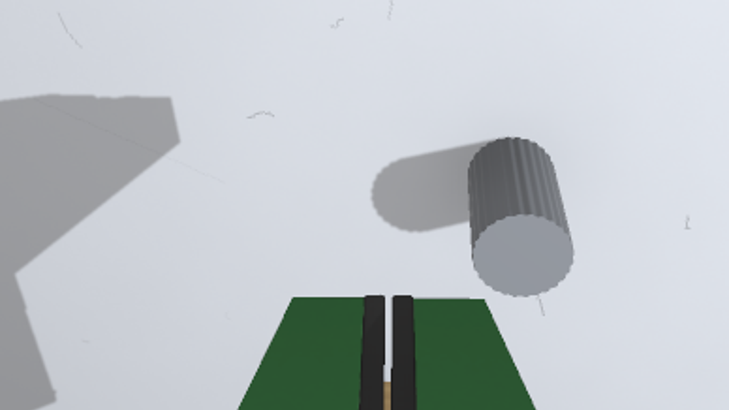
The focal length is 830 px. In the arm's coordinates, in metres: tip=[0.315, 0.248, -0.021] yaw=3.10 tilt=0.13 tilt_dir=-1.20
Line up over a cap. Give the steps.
Cap: pixel (517, 219)
Going straight down, the gripper lands at: (409, 64)
Error right in the image ~ 0.020 m
Error up in the image ~ -0.016 m
Image right, in the arm's axes = (cos(yaw), sin(yaw)) = (cos(3.10), sin(3.10)) = (-0.999, 0.042)
Image up, in the arm's axes = (-sin(yaw), cos(yaw)) = (-0.042, -0.999)
Move = error right * image right + error up * image up = 0.020 * (-0.999, 0.042) + (-0.016) * (-0.042, -0.999) = (-0.019, 0.017) m
New position = tip + move = (0.315, 0.248) + (-0.019, 0.017) = (0.296, 0.265) m
Distance to move = sqrt((-0.019)**2 + 0.017**2) = 0.025 m
Already lined up (within 0.02 m)? 0.025 >= 0.02, so no
